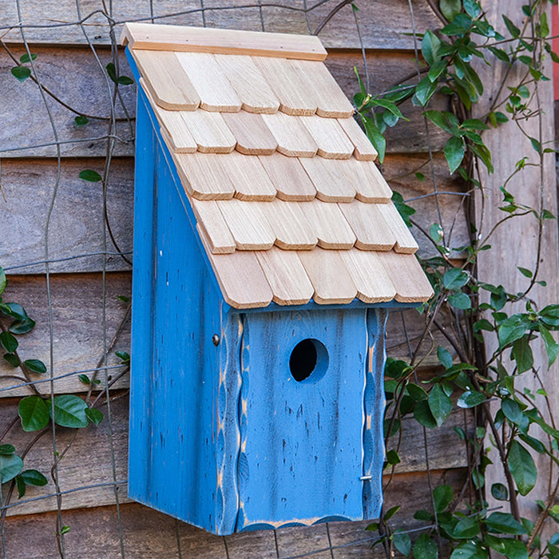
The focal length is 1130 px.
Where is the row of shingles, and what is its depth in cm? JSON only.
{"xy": [316, 277], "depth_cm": 82.5}
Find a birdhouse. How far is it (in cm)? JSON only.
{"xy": [258, 283], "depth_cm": 80.1}
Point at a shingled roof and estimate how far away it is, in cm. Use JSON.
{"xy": [275, 169], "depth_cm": 87.1}
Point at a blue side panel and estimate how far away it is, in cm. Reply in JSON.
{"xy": [173, 364], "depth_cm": 90.1}
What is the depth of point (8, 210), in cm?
98.5
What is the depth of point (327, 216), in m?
0.86
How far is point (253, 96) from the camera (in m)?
0.91
